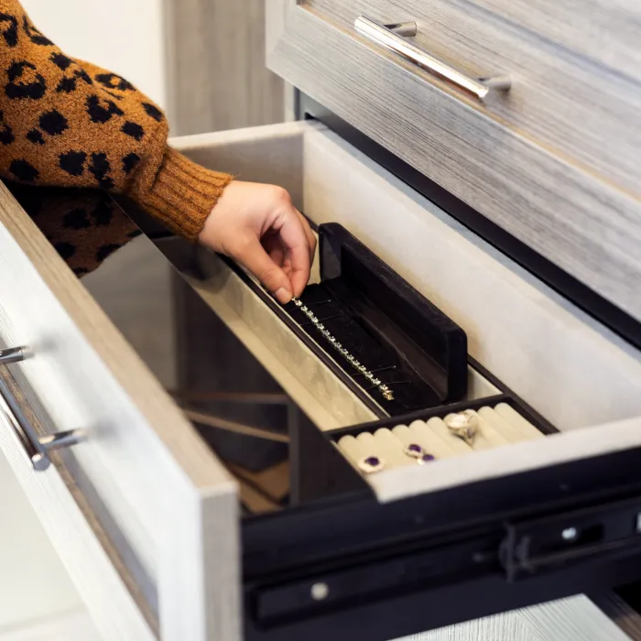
open gripper how much for the ribbed cuff (feet)?
0.2 feet
I want to know how far the silver chain bracelet at (343,351) is from the camera. Use feet.
4.8 feet
What's the distance to the ribbed cuff from the camera position (feet)?
5.2 feet
